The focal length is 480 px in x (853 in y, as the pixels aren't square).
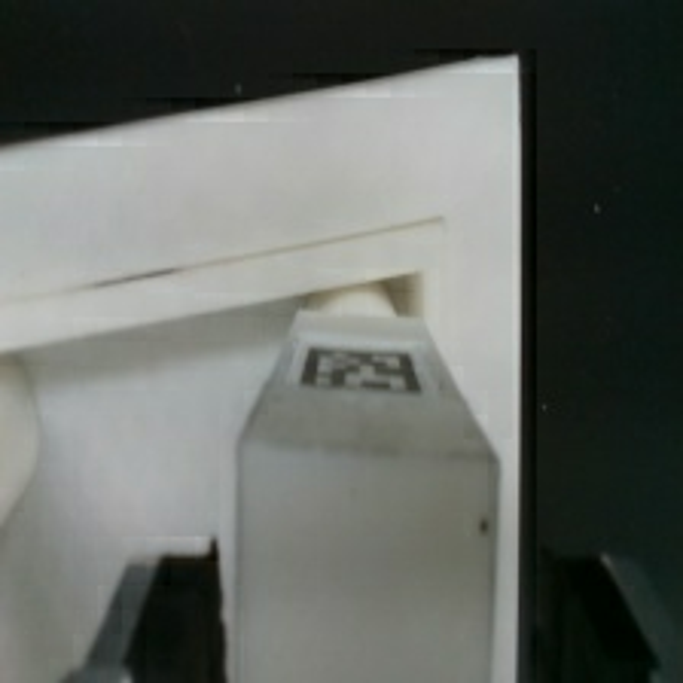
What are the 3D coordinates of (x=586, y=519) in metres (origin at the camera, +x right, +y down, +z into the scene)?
(0.090, 0.039, 0.180)

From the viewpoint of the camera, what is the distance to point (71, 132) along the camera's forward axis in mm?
142

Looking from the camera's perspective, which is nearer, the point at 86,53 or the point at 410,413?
the point at 410,413

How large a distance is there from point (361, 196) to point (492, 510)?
0.076 meters

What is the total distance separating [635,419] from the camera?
17.5 cm

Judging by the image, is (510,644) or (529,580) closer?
(510,644)

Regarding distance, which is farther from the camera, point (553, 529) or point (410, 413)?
point (553, 529)

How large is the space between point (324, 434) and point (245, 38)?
0.104 m

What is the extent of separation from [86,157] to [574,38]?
14.1 centimetres

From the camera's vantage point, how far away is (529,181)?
157mm

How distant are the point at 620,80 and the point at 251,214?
0.395 feet

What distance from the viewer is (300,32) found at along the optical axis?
143mm

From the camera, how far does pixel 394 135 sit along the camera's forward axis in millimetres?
122

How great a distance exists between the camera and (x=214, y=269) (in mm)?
123

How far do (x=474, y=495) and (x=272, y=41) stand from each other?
0.112 metres

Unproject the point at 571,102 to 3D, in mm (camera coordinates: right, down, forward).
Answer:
(72, -42, 155)

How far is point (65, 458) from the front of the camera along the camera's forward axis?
0.157m

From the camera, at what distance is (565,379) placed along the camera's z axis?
0.170 meters

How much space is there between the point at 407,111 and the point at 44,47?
103mm

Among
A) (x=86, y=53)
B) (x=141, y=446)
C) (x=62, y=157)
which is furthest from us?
(x=141, y=446)

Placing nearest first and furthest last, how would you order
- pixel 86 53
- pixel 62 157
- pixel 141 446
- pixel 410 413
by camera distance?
pixel 410 413 → pixel 62 157 → pixel 86 53 → pixel 141 446

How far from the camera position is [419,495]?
0.055 meters

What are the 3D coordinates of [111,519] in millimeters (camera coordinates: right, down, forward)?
(-79, 35, 162)
